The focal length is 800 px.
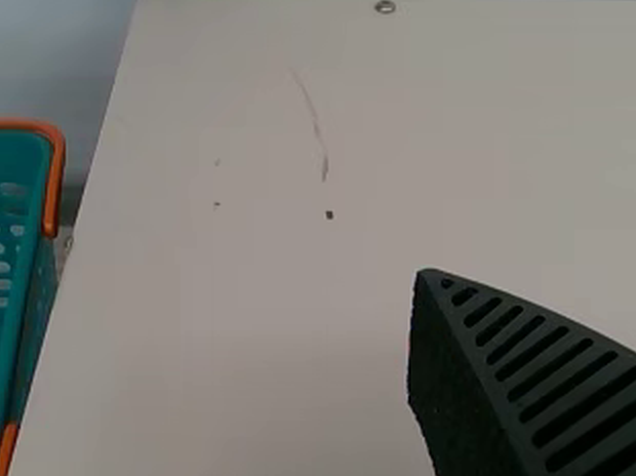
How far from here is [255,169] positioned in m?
0.435

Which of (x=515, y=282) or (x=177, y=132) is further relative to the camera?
(x=177, y=132)

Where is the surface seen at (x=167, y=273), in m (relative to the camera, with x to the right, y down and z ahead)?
(-0.072, 0.017, 0.379)

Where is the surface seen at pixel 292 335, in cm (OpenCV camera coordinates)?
(-1.2, 4.4, 35.9)

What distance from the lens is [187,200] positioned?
416 millimetres

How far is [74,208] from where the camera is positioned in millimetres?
685

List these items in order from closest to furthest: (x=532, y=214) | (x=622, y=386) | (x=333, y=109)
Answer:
(x=622, y=386) → (x=532, y=214) → (x=333, y=109)

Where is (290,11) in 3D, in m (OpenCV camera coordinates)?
(-0.020, -0.153, 0.552)

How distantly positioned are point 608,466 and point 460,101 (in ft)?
1.367

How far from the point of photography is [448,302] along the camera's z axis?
12.2cm

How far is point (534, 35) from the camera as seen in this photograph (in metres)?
0.544

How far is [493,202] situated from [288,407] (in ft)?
0.546

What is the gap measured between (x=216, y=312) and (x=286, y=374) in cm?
4.6

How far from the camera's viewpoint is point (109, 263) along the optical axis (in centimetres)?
38.1

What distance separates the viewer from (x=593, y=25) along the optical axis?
55.7cm

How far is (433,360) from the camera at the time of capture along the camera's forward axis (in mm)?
124

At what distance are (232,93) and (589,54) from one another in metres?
0.230

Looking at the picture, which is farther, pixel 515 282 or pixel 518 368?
pixel 515 282

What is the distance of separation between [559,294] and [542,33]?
0.228 metres

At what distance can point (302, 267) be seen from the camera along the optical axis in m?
0.388

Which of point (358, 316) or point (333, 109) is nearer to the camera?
point (358, 316)

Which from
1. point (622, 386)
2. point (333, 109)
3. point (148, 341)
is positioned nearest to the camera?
point (622, 386)

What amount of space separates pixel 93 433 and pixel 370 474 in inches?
4.45
